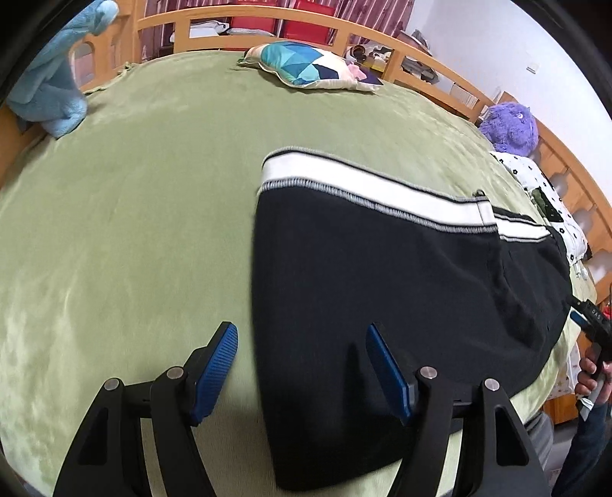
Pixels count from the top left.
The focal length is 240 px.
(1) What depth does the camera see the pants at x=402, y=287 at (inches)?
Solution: 7.0
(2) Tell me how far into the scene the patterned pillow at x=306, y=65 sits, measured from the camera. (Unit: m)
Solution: 0.409
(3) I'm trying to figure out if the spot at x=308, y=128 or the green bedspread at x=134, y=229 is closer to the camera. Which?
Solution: green bedspread at x=134, y=229
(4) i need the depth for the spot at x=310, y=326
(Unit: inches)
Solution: 5.7
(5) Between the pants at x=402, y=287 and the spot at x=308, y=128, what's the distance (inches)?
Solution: 11.2
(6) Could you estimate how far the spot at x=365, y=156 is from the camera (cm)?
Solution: 31.5
